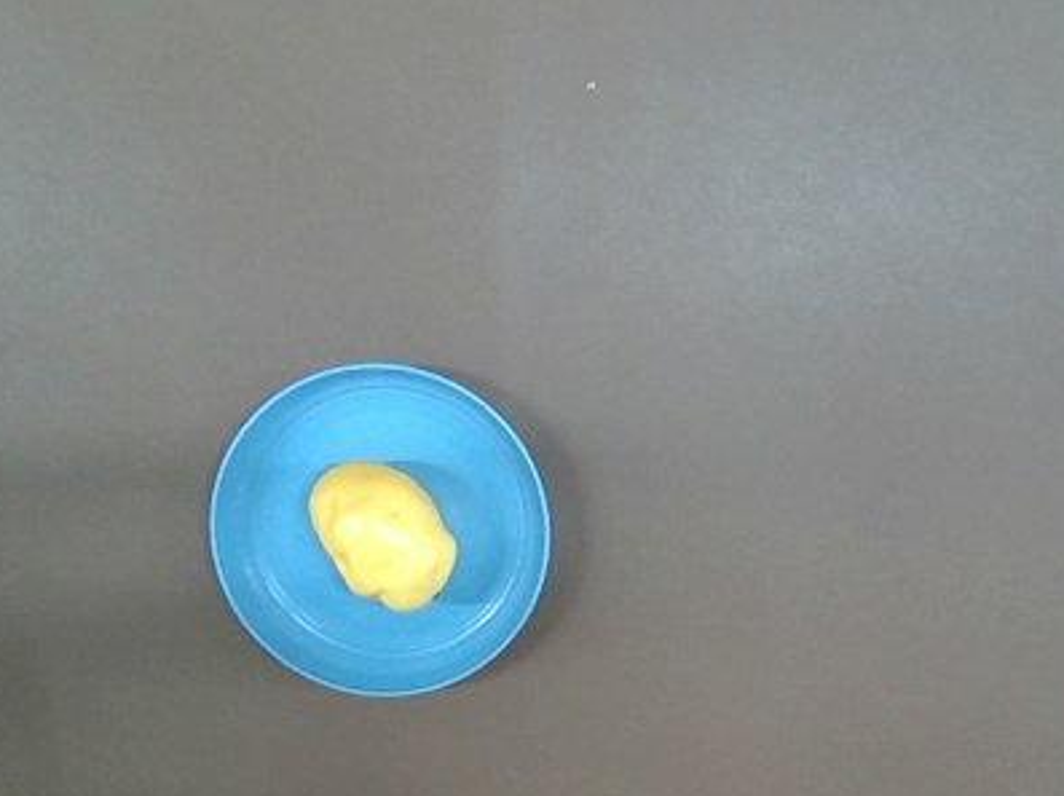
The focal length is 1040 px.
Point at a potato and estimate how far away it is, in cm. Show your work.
Pixel: (381, 534)
Edge pixels: (342, 464), (427, 604)
Span in the image = sqrt((427 - 342)^2 + (604 - 464)^2) = 164 px
Real span: about 9.2 cm
Distance = focal length * real span / span in the image = 1040 * 9.2 / 164 = 58.3 cm
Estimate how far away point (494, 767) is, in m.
0.65
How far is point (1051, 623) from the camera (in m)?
0.63
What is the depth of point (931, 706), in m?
0.64
